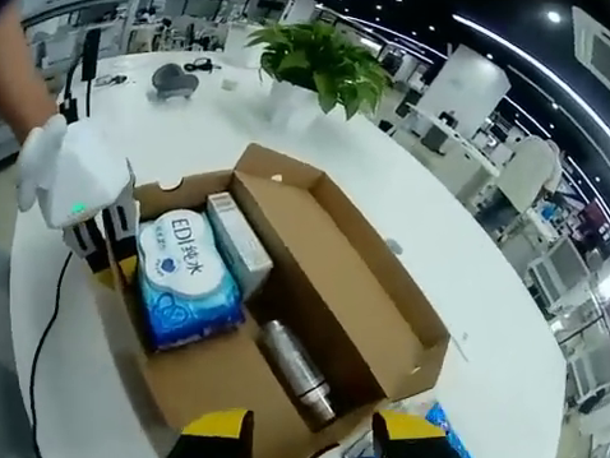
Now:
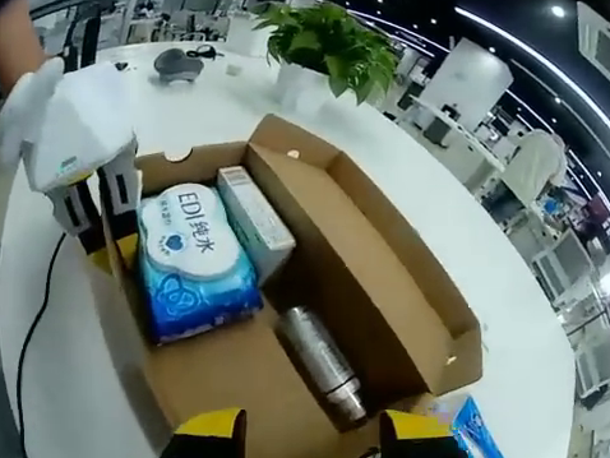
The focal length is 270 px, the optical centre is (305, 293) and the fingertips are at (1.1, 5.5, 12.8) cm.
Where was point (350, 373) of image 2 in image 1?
[321, 379]
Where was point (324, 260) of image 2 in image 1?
[297, 280]
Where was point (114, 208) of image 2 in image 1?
[116, 234]
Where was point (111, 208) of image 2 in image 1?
[114, 234]
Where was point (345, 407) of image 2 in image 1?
[317, 409]
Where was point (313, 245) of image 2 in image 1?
[288, 266]
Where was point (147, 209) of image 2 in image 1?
[144, 234]
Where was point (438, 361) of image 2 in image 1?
[400, 371]
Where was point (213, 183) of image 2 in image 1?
[203, 208]
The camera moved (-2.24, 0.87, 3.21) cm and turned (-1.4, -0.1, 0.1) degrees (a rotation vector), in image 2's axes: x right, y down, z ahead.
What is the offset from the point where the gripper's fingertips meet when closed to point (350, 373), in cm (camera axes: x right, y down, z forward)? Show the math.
Match in image 1: (321, 379)
Lens distortion: small
Without the rotation = (321, 379) rotated by (1.4, 0.1, -0.1) degrees = (321, 372)
Disparity in x = 321 − 350 = -29 px
Pixels from centre = 321 − 305 = 16 px
Depth = (focal length × move right − pixels from centre × move ahead) ÷ disparity = (270 × (-2.24) − 16 × 3.21) ÷ (-29) = (-604.8 − 51.36) ÷ (-29) = -656.16 ÷ (-29) = 22.6 cm
Right of the camera ≈ 4.0 cm
Down from the camera ≈ 7.0 cm
Offset = (right, down, depth) − fingertips = (4.0, 7.0, 22.6) − (1.1, 5.5, 12.8) = (2.9, 1.5, 9.8) cm
Between the fingers? no
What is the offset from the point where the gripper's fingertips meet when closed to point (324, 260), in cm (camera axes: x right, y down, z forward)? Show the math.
Match in image 1: (297, 280)
Lens distortion: small
Without the rotation = (297, 280) rotated by (1.4, 0.1, -0.1) degrees = (297, 273)
Disparity in x = 297 − 324 = -27 px
Pixels from centre = 297 − 305 = -8 px
Depth = (focal length × move right − pixels from centre × move ahead) ÷ disparity = (270 × (-2.24) − (-8) × 3.21) ÷ (-27) = (-604.8 − (-25.68)) ÷ (-27) = -579.12 ÷ (-27) = 21.4 cm
Right of the camera = (x − centre x) × depth ÷ focal length = (324 − 305) × 21.4 ÷ 270 = 1.5 cm
Down from the camera = (y − centre y) × depth ÷ focal length = (260 − 293) × 21.4 ÷ 270 = -2.6 cm
Offset = (right, down, depth) − fingertips = (1.5, -2.6, 21.4) − (1.1, 5.5, 12.8) = (0.4, -8.1, 8.6) cm
Between the fingers? no
